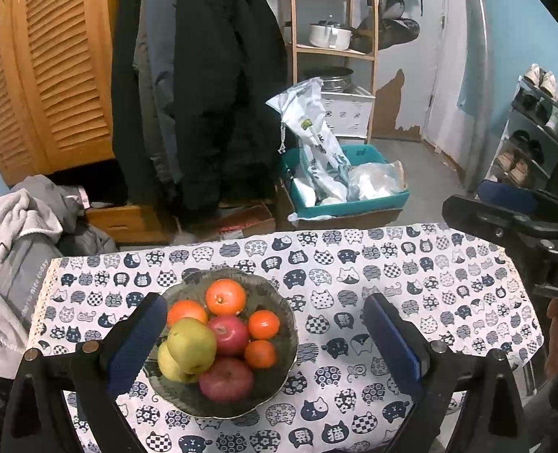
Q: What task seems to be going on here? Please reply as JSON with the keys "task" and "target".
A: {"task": "reaching toward a table, perhaps to pick or place fruit", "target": "bowl of fruit"}
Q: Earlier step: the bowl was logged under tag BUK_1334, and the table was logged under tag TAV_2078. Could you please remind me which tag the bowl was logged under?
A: Tag BUK_1334
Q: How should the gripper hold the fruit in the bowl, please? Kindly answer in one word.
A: Gently
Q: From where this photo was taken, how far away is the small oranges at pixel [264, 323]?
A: 33.6 centimeters.
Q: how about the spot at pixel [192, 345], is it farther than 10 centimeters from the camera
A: Yes.
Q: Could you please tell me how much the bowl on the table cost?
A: I'm sorry, but the photo doesn't show what the bowl cost.
